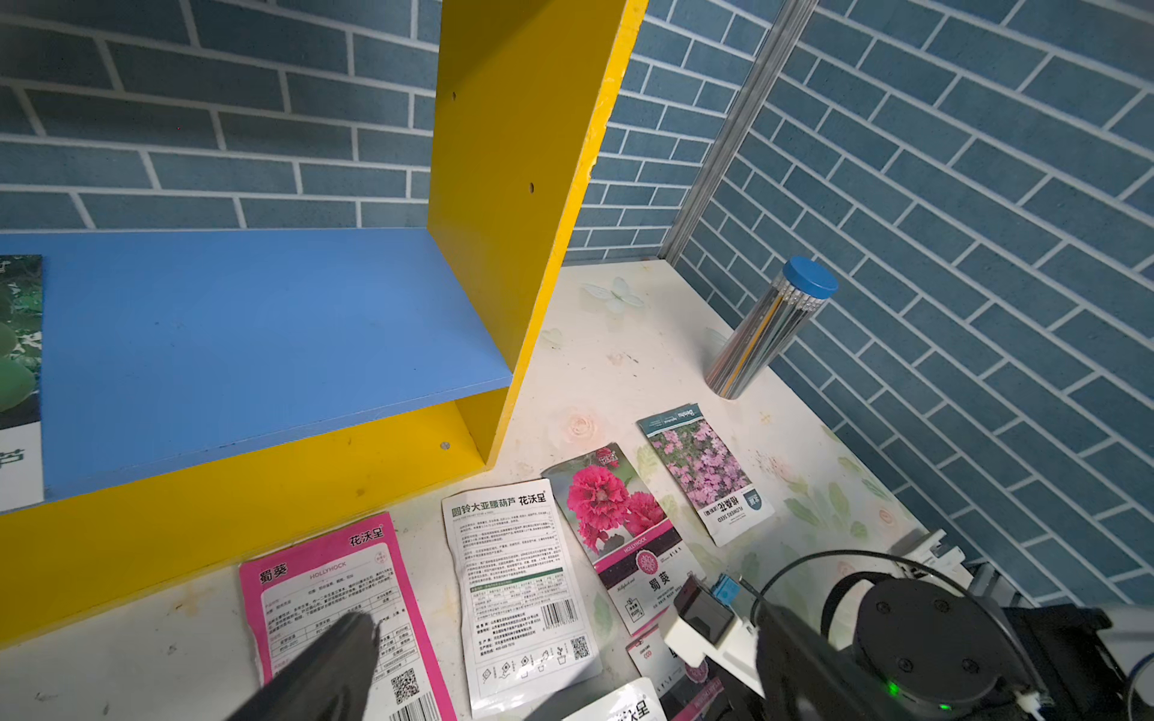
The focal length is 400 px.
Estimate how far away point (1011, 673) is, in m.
0.197
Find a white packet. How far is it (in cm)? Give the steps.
Position in the image: (526, 634)
Endpoints: (461, 606), (577, 587)
Size in the image = sqrt((577 - 461)^2 + (606 - 587)^2) = 118 px
Physical size ≈ 10.7 cm
Distance = focal length * physical size / size in the image = 400 * 10.7 / 118 = 36.3 cm
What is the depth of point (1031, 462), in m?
0.539
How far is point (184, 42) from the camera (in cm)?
34.9
